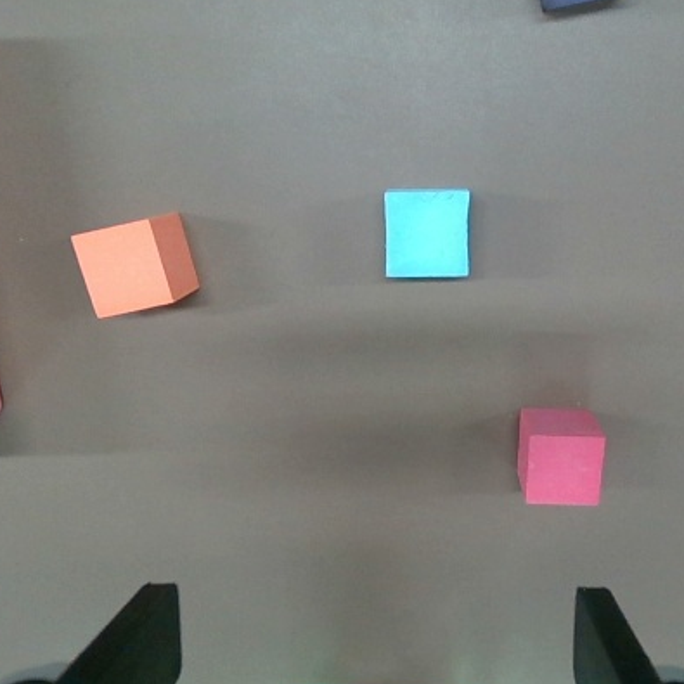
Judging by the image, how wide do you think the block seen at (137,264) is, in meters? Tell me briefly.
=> The width across the block seen at (137,264) works out to 0.077 meters.
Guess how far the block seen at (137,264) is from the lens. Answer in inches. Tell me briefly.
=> From where the picture was taken, the block seen at (137,264) is about 18.8 inches away.
